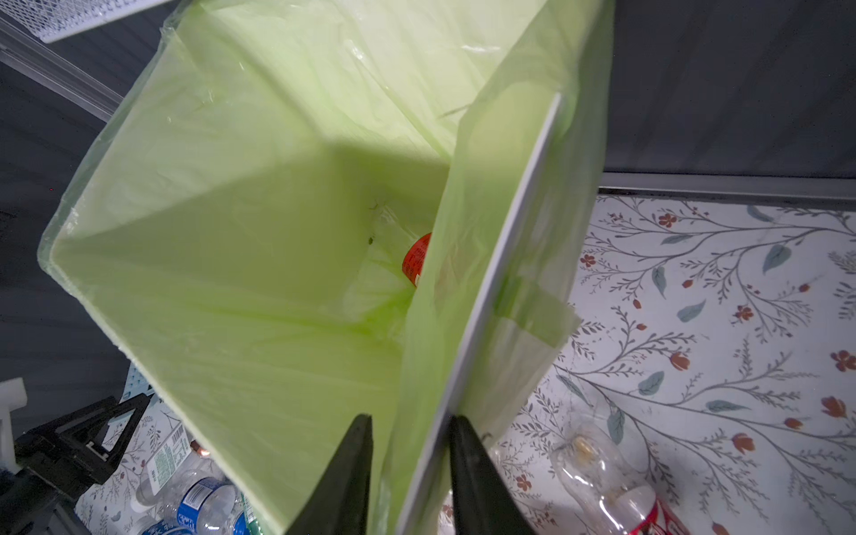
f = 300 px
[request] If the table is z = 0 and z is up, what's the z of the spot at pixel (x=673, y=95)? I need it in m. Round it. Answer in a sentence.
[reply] Its height is 0.11m.
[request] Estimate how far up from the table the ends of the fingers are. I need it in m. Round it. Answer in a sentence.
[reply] The tips are 0.30m up.
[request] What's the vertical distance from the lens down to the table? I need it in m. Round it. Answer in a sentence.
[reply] The camera is at 0.40m.
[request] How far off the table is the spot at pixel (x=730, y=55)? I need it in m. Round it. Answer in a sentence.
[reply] It's 0.14m up.
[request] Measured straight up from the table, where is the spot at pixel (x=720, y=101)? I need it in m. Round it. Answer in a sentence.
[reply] Its height is 0.10m.
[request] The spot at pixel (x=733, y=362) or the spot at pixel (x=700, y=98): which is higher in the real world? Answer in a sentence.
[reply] It's the spot at pixel (x=700, y=98).
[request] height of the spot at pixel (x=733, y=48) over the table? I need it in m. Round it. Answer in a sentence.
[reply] Its height is 0.15m.
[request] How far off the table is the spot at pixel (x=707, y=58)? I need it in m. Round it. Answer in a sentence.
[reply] It's 0.14m up.
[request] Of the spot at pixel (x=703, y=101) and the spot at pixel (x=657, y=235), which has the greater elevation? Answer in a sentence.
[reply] It's the spot at pixel (x=703, y=101).
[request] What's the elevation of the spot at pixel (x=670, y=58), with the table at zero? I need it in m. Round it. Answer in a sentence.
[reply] Its height is 0.15m.
